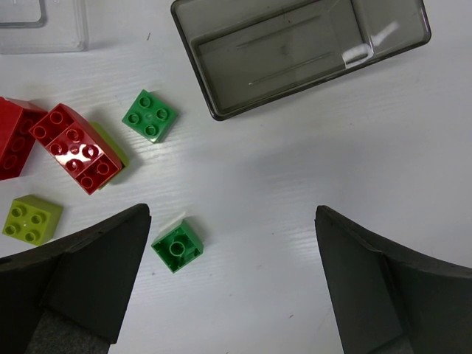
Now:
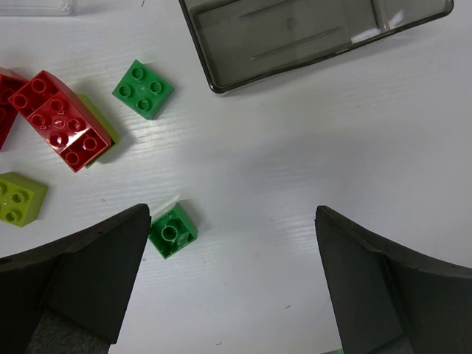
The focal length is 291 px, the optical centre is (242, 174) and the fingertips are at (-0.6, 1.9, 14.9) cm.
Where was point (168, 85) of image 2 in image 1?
[173, 111]
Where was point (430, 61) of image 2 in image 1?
[417, 81]
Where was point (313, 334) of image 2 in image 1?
[316, 341]
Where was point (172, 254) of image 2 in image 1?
[179, 268]
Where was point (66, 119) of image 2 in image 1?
[81, 146]
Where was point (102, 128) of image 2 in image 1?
[113, 153]
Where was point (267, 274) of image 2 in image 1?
[271, 285]
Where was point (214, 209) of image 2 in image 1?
[219, 225]
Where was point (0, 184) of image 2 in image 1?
[20, 207]
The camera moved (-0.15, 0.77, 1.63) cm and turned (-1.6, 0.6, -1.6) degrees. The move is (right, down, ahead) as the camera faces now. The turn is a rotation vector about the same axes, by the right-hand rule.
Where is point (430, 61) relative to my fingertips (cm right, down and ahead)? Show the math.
In image 1: (417, 81)
Lens distortion: small
With the camera's turn undone = (417, 81) rotated by (1.6, -0.6, 1.6) degrees = (417, 77)
Shift in y = 77 - 61 = 16 px
Pixels from centre = 77 - 174 = -97 px
Depth = (focal length * move down - pixels from centre * move ahead) / shift = (291 * 0.77 - (-97) * 1.63) / 16 = (224.07 - (-158.11)) / 16 = 382.18 / 16 = 23.9 cm
Right of the camera ~ 15.7 cm
Down from the camera ~ -9.5 cm
From the fingertips = (right, down, depth) - fingertips = (15.7, -9.5, 23.9) - (-0.6, 1.9, 14.9) = (16.3, -11.4, 9.0) cm
Between the fingers? no
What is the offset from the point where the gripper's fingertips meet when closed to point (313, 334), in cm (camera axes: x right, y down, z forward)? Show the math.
In image 1: (316, 341)
Lens distortion: small
With the camera's turn undone = (316, 341) rotated by (1.6, -0.6, 1.6) degrees = (307, 332)
Shift in x = 307 - 313 = -6 px, too small to triangulate
Depth ~ 28.3 cm
Right of the camera ~ 7.0 cm
Down from the camera ~ 15.7 cm
From the fingertips = (right, down, depth) - fingertips = (7.0, 15.7, 28.3) - (-0.6, 1.9, 14.9) = (7.6, 13.8, 13.4) cm
Between the fingers? no
